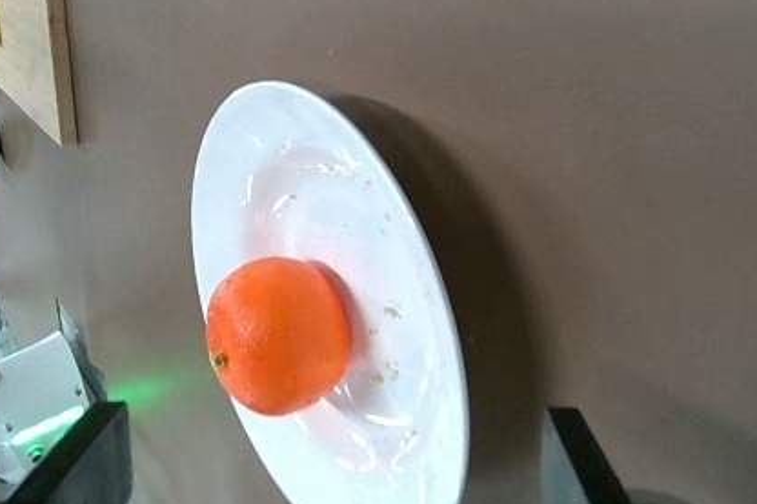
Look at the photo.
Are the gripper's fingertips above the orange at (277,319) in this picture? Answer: No.
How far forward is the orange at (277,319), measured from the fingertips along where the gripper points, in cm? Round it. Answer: It's 15 cm.
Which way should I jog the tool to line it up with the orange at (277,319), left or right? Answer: The answer is left.
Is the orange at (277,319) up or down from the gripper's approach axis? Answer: Go down.
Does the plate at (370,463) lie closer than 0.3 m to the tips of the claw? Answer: Yes.
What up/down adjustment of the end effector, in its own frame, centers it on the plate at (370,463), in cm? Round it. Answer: Move the gripper 10 cm down.
